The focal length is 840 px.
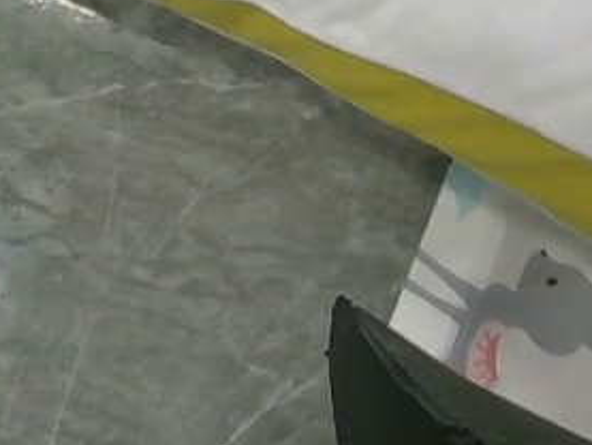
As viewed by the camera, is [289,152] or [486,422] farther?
[289,152]

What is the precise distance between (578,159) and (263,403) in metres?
0.192

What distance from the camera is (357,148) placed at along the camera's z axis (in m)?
0.364

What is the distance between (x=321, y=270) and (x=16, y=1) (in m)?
0.175

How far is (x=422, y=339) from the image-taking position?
1.105 ft

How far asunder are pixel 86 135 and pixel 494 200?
0.552 feet

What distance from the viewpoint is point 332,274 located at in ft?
1.208

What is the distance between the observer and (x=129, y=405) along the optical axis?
1.205 ft

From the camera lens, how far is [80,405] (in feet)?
1.200

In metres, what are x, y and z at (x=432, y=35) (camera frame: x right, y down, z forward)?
(0.037, -0.051, 0.237)

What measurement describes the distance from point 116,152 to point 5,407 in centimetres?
12.5

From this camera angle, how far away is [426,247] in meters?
0.342

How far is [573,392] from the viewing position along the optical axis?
0.298 m

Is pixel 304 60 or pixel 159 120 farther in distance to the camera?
pixel 159 120

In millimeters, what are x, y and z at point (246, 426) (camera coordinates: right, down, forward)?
(-22, 90, 372)

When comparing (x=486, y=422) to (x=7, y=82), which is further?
(x=7, y=82)

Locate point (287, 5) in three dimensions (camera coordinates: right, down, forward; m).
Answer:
(-0.003, -0.065, 0.254)

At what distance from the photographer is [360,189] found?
36.5cm

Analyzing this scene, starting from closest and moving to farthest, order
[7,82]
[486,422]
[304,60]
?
[486,422]
[304,60]
[7,82]

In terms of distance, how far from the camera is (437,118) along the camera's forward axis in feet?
0.825

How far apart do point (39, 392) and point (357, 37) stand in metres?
0.218

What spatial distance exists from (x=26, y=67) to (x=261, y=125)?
10.5cm

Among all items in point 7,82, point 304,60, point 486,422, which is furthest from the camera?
point 7,82
